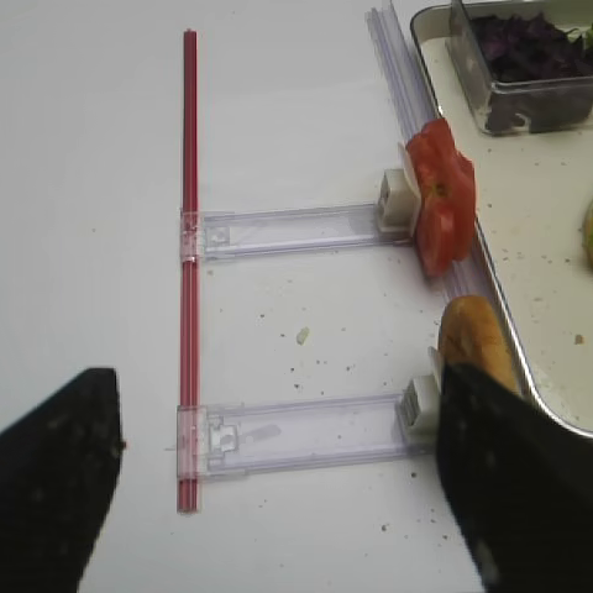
Input: gripper has to go right for the tray at (591, 349)?
Output: Yes.
Input: gripper has to go right for the tomato slice at (435, 227)?
Output: Yes.
Input: how far forward must the claw go to be level with the tray at (591, 349)
Output: Something like 21cm.
Input: How much more must the gripper move forward for its fingers to be level with the tomato slice at (435, 227)?
Output: I'd say 23cm.
